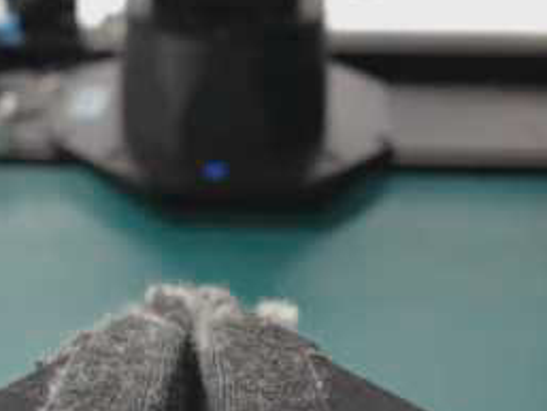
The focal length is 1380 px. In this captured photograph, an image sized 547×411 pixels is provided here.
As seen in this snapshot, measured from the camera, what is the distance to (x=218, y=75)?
2.508ft

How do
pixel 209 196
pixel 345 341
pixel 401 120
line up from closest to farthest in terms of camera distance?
pixel 345 341, pixel 209 196, pixel 401 120

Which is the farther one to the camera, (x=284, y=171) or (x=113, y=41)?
(x=113, y=41)

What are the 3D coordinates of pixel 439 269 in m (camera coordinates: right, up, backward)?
(0.089, -0.034, -0.746)

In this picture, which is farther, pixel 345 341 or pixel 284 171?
pixel 284 171

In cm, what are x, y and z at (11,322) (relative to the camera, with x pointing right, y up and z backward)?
(-13.0, -5.8, -68.1)

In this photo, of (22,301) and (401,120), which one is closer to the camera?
(22,301)

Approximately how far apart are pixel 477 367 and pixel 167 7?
0.262m

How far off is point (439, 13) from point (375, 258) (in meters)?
0.399

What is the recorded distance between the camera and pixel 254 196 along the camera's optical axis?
2.554 feet

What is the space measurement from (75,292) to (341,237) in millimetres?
156

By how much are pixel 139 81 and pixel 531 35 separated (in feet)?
1.247

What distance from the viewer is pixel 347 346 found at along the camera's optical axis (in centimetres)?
67.7

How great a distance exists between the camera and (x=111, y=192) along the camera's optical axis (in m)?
0.807

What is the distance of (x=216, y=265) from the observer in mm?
738

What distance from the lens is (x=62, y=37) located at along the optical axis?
975 mm

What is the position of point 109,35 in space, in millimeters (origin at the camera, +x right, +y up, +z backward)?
(-117, 121, -988)

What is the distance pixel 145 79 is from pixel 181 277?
4.97 inches

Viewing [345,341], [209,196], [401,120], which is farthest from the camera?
[401,120]

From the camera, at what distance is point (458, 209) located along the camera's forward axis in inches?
31.76

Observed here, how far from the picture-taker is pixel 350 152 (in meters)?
0.812

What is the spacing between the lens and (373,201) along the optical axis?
31.89 inches

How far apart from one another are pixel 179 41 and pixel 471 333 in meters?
0.224
